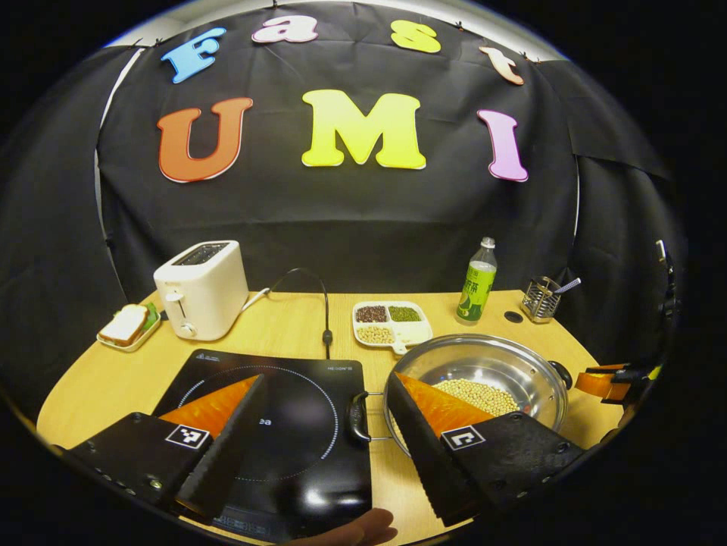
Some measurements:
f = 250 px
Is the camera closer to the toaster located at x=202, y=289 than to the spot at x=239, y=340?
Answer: Yes.
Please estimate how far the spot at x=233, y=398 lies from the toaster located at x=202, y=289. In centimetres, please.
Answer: 31 cm.
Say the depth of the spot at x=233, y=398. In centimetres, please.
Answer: 10 cm.
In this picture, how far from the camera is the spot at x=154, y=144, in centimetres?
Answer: 42 cm.
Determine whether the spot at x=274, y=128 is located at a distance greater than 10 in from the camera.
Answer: Yes.
